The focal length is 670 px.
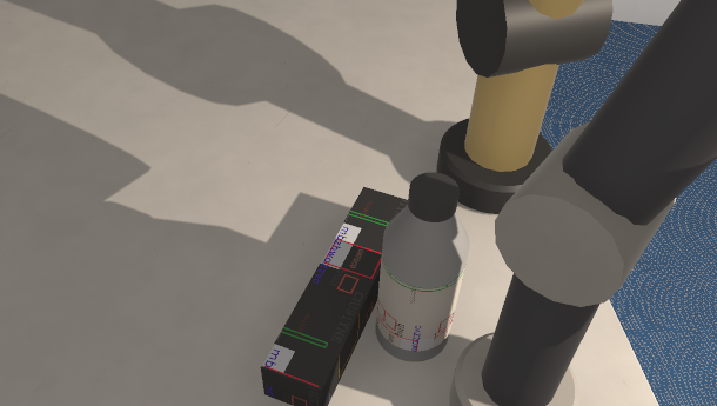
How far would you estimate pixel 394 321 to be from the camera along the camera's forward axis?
0.458m

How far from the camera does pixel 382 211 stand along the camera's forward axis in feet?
1.766

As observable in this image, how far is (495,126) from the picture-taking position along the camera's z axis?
550 millimetres

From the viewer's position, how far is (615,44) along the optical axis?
94.53 inches

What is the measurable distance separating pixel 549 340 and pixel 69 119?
0.519m

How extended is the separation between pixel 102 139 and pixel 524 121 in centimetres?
39.4

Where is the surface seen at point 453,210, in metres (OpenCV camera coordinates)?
(0.057, 0.004, 0.396)

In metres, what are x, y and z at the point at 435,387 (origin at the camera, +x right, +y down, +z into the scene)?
(0.055, 0.132, 0.471)

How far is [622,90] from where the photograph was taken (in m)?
0.263

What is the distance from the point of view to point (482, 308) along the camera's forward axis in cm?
52.0

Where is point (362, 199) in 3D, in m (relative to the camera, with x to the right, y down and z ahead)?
(0.004, -0.003, 0.547)

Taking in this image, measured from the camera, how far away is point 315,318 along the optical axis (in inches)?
18.25

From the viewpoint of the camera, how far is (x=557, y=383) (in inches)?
15.94

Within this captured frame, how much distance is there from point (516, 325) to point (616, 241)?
10.6 centimetres

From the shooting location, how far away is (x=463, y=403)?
42.8 centimetres
